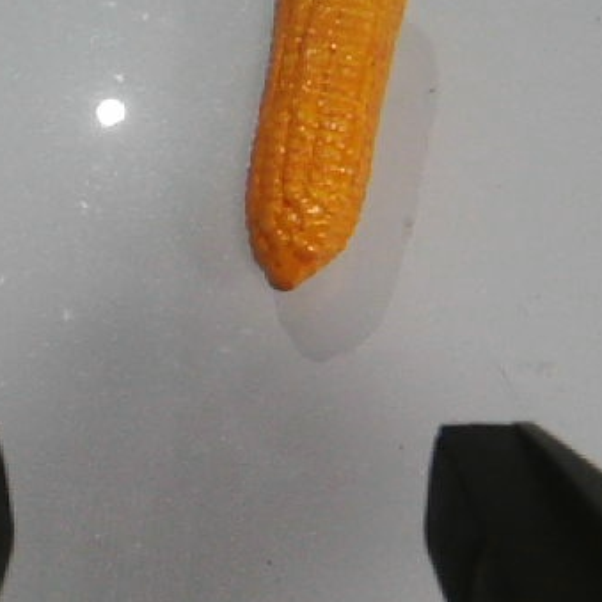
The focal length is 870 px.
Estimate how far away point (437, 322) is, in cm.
28.6
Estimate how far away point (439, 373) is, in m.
0.280
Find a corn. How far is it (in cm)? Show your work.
Position in the image: (327, 91)
Edge pixels: (265, 90), (380, 108)
Size in the image = √((380 - 265)² + (108 - 90)²) = 116 px
Actual size ≈ 3.8 cm
Distance = focal length · actual size / size in the image = 870 · 3.8 / 116 = 28.5 cm
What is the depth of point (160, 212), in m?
0.313
